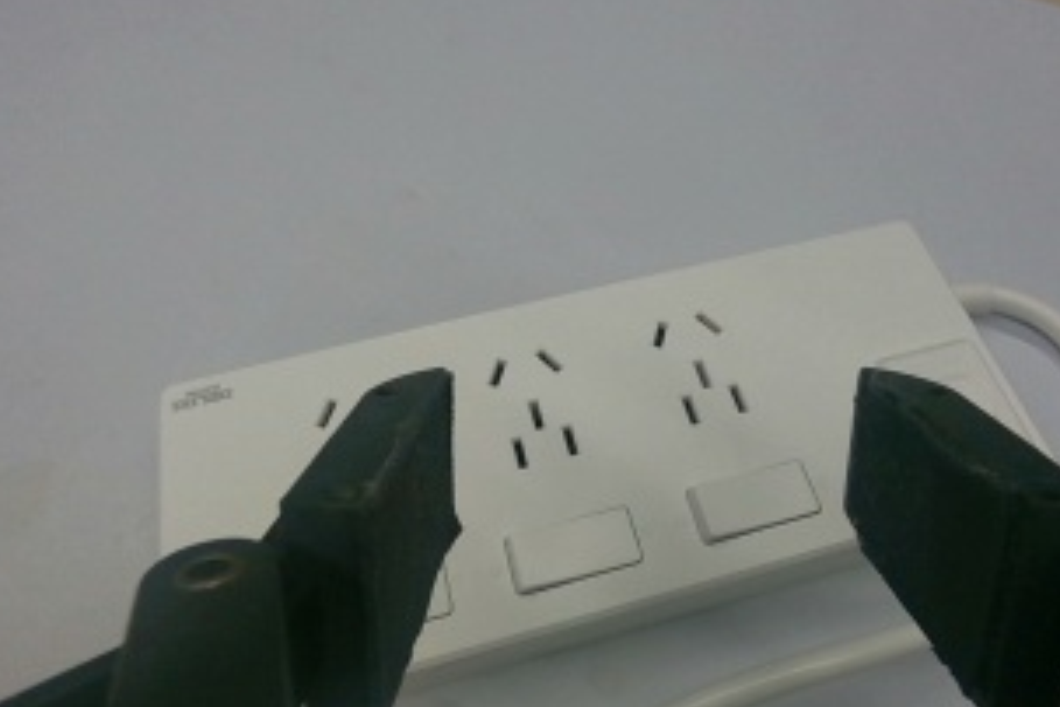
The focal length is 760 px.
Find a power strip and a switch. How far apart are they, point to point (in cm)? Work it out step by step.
Power strip: at (652, 390), depth ≈ 19.4 cm
Switch: at (760, 498), depth ≈ 17.9 cm
Difference in the image plane ≈ 3.5 cm
Depth difference = 19.4 - 17.9 = 1.5 cm
Straight-line distance = sqrt(difference in the image plane^2 + depth difference^2) = sqrt(3.5^2 + 1.5^2) = 3.8 cm
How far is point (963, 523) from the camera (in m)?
0.08
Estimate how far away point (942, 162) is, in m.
0.26
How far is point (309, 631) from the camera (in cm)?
7.4
